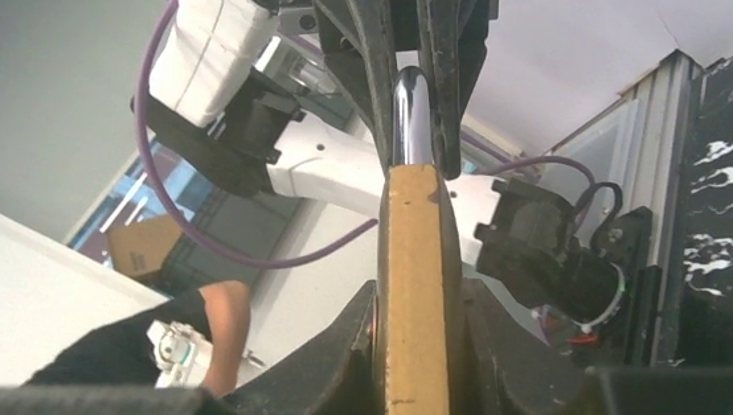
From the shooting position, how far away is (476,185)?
47.3 cm

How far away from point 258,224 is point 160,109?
2.05 meters

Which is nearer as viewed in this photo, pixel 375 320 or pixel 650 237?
pixel 375 320

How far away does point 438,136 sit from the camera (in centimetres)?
14.7

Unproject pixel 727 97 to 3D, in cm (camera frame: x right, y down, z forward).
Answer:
(34.2, -10.5, 50.8)

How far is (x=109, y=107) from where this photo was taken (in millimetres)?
2680

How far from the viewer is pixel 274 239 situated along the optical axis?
8.146 feet

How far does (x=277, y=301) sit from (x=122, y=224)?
729 millimetres

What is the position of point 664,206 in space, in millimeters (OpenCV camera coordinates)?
(280, -1, 509)

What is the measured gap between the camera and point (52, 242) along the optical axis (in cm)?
225.4

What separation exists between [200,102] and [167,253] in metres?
2.07

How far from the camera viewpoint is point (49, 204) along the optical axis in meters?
2.47

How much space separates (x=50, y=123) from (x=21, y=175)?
0.26m

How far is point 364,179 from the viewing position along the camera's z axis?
1.551 ft

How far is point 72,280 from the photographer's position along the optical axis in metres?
2.22

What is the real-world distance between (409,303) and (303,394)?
0.84 inches

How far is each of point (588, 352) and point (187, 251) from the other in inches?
82.93

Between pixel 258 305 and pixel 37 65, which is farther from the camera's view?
pixel 37 65

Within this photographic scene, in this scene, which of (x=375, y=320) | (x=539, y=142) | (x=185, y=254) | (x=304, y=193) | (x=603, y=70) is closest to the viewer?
(x=375, y=320)

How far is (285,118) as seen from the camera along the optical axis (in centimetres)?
49.9

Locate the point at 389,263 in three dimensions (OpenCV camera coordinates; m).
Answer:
(0.004, 0.009, 0.091)

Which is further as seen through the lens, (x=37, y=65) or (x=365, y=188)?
(x=37, y=65)

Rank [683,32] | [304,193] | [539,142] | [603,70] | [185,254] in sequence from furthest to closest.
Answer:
[185,254] > [539,142] > [603,70] > [683,32] > [304,193]
